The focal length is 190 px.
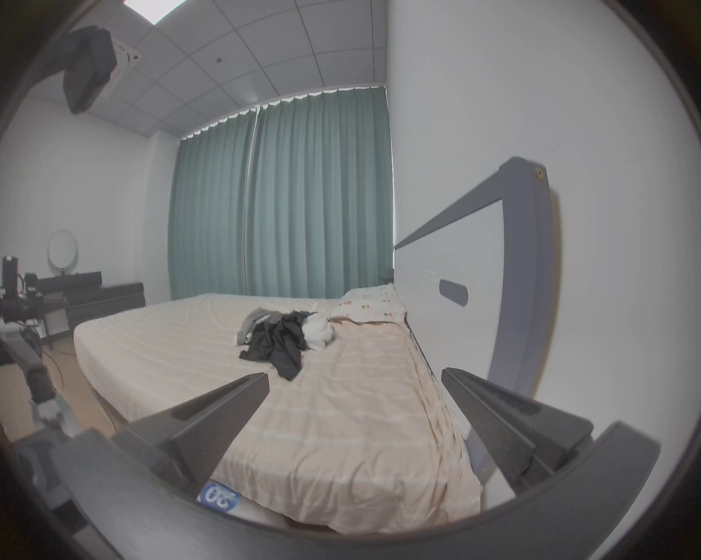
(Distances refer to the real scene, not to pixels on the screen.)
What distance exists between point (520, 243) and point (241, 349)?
2.818 feet

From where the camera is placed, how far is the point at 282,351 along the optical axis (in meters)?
0.63

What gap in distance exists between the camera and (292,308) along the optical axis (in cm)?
133.1

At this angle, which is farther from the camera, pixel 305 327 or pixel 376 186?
pixel 376 186

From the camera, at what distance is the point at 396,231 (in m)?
1.63

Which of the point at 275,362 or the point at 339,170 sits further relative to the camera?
the point at 339,170

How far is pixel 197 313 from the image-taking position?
107.6cm

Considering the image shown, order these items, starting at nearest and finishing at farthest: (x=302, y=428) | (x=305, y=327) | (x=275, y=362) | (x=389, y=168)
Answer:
1. (x=302, y=428)
2. (x=275, y=362)
3. (x=305, y=327)
4. (x=389, y=168)

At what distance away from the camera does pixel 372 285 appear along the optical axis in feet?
6.57

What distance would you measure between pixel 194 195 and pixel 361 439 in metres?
3.29

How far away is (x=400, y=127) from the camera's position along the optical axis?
41.01 inches

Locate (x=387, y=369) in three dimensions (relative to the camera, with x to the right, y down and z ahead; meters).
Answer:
(0.121, 0.281, 0.555)

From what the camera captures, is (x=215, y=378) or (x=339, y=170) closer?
(x=215, y=378)

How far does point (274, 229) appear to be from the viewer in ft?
6.67

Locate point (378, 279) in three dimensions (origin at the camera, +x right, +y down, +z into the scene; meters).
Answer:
(0.312, -0.008, 1.993)

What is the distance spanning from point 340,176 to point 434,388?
204.9 cm

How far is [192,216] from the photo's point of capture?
2155 millimetres

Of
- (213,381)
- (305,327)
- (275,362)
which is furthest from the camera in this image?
(305,327)

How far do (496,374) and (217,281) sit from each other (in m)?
2.79

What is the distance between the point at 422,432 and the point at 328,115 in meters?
2.74

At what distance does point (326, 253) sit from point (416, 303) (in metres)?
1.42

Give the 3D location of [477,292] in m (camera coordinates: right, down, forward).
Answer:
(0.212, 0.021, 0.278)

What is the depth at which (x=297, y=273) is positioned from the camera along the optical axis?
2.06 meters
